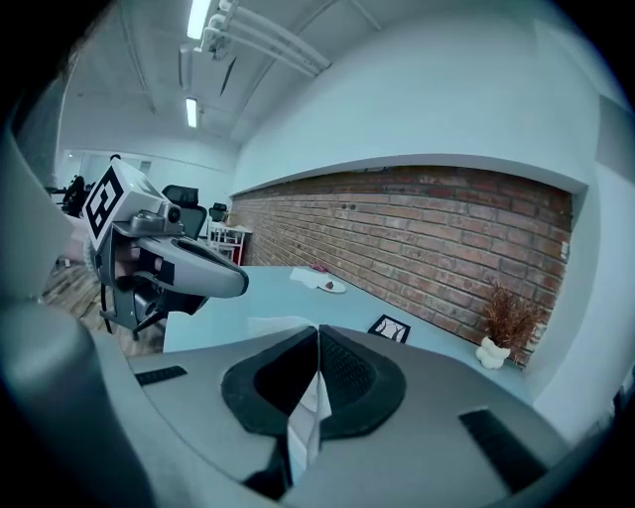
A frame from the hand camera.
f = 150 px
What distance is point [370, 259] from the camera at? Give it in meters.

Close to 0.769 m.

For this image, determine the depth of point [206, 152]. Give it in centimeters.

That's 310.5 cm.

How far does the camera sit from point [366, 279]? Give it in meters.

Close to 0.776 m.

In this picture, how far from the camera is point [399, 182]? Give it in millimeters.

667 mm from the camera.

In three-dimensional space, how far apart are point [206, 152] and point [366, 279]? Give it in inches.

Straight line: 199.9 in.

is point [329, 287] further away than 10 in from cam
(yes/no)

yes

